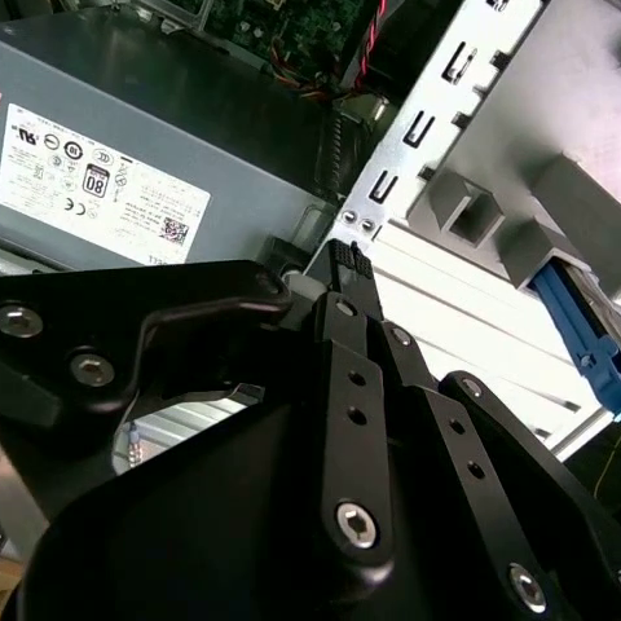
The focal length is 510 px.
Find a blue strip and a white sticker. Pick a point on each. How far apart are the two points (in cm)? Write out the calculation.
Blue strip: at (591, 349), depth ≈ 26.8 cm
White sticker: at (62, 180), depth ≈ 19.7 cm
Difference across the image ≈ 25.4 cm
Depth difference = 26.8 - 19.7 = 7.1 cm
Straight-line distance = √(difference across the image² + depth difference²) = √(25.4² + 7.1²) = 26.4 cm
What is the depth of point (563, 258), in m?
0.33
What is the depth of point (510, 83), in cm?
30.8
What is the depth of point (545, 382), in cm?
44.4
